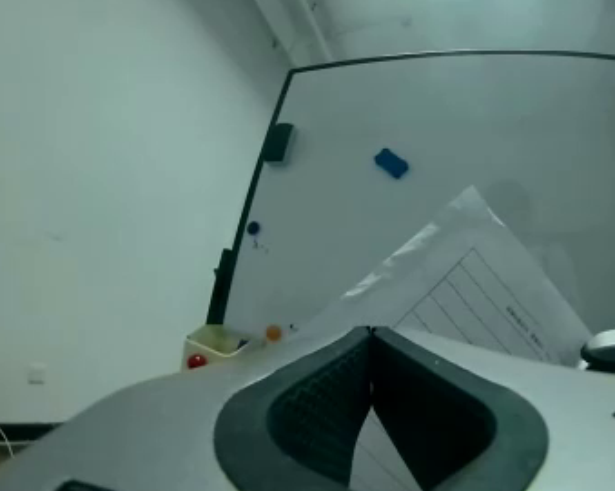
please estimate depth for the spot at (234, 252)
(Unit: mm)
I'd say 652 mm.
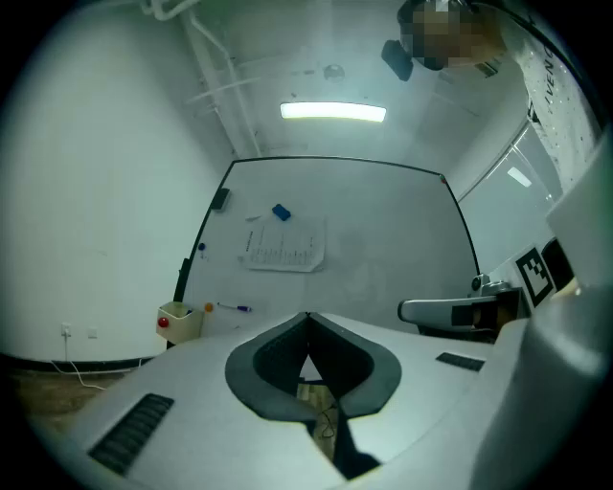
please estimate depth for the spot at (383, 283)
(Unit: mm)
I'd say 414 mm.
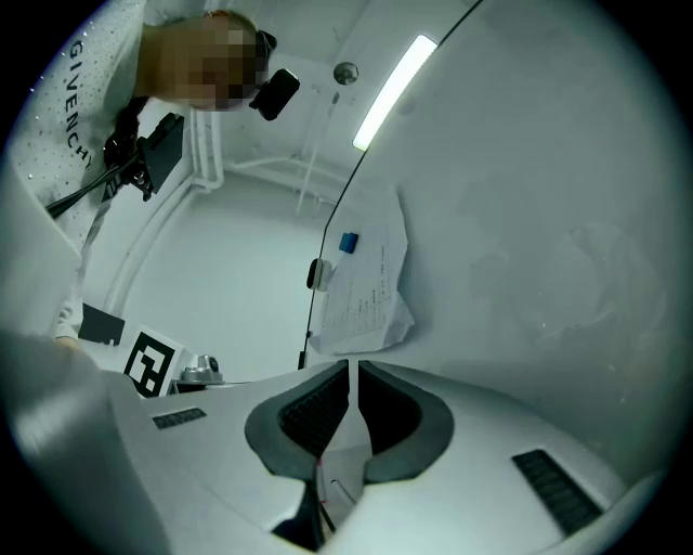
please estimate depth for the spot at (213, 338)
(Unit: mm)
I'd say 1319 mm.
